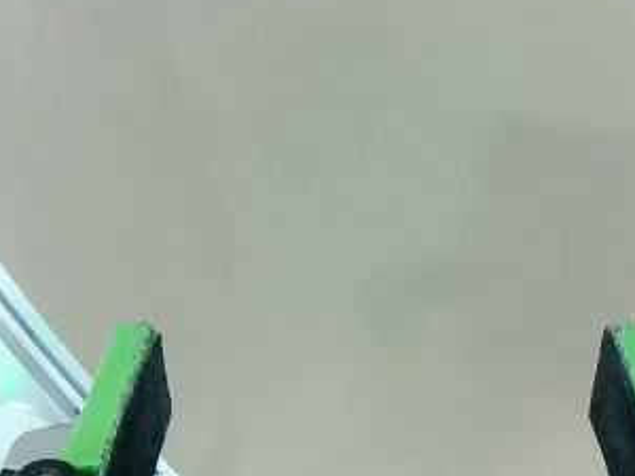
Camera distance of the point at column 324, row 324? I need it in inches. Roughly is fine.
16 in
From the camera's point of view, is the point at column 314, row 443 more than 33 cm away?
yes
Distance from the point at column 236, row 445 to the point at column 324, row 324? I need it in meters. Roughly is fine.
0.09 m
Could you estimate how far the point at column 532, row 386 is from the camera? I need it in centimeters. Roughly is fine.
42 cm
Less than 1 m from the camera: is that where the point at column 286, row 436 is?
yes
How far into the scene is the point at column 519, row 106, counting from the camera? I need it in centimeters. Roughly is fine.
37 cm
